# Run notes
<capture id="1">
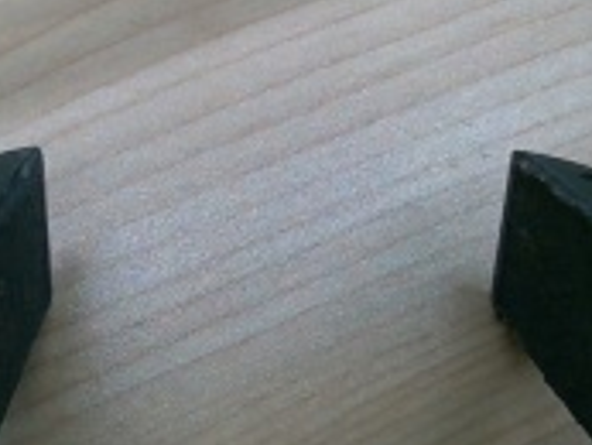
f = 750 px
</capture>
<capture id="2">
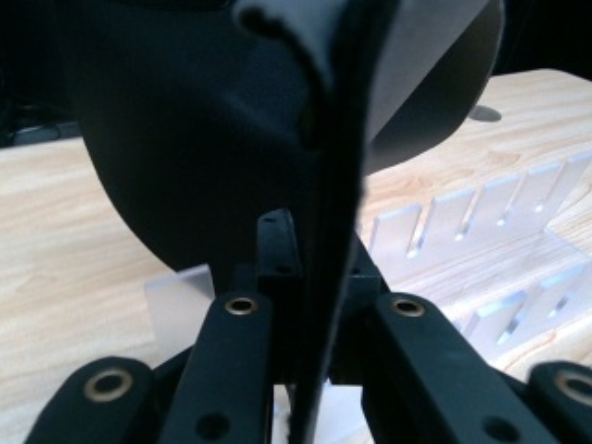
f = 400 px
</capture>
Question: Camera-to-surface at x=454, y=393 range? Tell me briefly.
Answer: Close to 5.7 cm.

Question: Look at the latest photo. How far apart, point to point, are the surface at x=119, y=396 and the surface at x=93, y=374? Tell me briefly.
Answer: Best guess: 0.7 cm.

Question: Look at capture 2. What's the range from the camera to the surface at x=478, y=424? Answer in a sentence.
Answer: The depth is 5.2 cm.

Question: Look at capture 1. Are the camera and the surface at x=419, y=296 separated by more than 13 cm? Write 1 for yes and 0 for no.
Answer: 1

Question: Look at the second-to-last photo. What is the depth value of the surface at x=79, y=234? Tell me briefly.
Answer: Looks like 16.7 cm.

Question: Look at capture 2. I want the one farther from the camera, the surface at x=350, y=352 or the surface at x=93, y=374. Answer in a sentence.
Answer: The surface at x=350, y=352 is further.

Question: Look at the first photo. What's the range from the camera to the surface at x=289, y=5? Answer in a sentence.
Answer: The surface at x=289, y=5 sits about 20.0 cm away.

